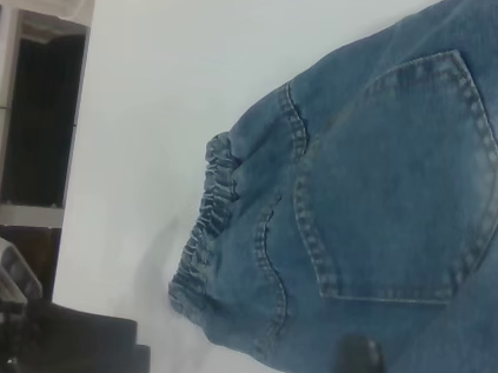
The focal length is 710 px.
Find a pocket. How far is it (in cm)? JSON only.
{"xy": [402, 190], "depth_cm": 37.6}
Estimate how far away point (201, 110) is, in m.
0.598
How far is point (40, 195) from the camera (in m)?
1.767
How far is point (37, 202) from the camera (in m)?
1.751
